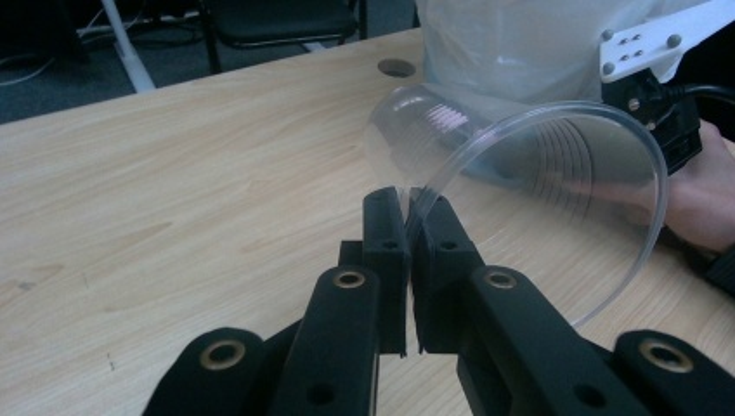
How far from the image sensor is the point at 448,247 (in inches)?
3.32

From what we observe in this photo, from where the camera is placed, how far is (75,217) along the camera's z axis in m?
0.28

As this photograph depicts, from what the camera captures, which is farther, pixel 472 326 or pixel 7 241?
pixel 7 241

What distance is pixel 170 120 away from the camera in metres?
0.37

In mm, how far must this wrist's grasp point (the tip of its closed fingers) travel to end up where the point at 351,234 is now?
183

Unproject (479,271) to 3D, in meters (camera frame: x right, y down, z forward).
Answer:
(0.022, 0.013, 0.075)

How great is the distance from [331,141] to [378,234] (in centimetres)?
29.5

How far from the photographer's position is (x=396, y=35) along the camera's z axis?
0.55 metres

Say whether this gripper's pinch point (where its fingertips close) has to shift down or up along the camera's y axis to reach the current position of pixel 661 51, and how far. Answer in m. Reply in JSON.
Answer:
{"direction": "up", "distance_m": 0.100}

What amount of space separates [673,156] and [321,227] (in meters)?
0.25

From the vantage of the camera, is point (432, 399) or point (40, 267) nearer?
point (432, 399)

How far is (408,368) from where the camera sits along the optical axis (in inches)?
9.05

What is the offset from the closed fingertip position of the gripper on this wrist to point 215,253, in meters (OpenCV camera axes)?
(-0.120, 0.026, 0.159)

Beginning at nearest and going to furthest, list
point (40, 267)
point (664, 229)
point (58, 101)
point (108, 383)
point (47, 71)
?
1. point (108, 383)
2. point (40, 267)
3. point (664, 229)
4. point (58, 101)
5. point (47, 71)

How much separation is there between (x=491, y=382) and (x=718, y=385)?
3.1cm

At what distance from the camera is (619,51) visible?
0.24 metres

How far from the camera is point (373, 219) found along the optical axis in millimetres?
95

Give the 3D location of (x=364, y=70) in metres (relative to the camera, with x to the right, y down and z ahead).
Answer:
(-0.004, -0.173, 0.472)

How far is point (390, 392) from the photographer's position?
8.64 inches

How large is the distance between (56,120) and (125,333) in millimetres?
255

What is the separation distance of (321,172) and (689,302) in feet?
1.00

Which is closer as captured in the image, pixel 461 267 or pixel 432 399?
pixel 461 267

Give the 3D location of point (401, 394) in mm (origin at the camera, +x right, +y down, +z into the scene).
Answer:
(20, 109, 219)

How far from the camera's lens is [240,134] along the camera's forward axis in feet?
1.21

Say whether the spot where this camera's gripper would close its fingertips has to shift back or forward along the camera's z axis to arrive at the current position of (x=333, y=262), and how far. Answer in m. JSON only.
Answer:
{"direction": "forward", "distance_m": 0.163}

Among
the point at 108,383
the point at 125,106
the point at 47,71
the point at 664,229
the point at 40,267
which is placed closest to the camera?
the point at 108,383

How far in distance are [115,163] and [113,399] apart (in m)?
0.20
